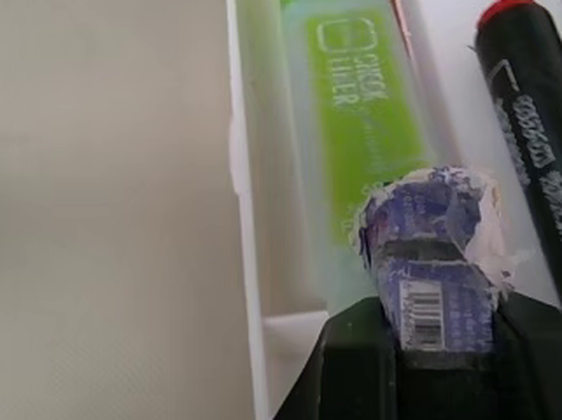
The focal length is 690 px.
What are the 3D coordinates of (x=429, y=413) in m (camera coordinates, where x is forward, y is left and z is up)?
(0.075, -0.017, -0.023)

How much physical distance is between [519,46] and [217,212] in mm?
74

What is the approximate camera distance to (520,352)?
7.0cm

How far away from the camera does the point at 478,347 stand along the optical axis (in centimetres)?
7.9

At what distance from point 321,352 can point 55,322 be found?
86 mm

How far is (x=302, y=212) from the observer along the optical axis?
5.89 inches

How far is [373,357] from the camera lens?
7.2cm

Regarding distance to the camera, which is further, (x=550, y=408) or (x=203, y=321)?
(x=203, y=321)

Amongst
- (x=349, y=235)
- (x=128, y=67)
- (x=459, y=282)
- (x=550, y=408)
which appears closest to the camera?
(x=550, y=408)

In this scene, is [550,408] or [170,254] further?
[170,254]

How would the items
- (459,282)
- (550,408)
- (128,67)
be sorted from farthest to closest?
1. (128,67)
2. (459,282)
3. (550,408)

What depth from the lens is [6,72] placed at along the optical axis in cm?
18.3

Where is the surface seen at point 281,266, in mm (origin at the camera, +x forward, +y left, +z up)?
(144, 0, -12)

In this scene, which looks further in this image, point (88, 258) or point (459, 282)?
point (88, 258)

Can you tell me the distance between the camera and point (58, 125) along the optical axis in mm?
172

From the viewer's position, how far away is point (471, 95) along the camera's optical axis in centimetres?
16.4

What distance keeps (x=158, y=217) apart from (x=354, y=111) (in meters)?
0.05

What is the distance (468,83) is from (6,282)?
0.11 metres

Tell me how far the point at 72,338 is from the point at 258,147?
5.6 centimetres

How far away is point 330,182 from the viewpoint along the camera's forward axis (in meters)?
0.13

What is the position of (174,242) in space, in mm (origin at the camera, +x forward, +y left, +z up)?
(151, 22, -7)

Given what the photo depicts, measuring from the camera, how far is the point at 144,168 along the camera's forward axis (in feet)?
0.53
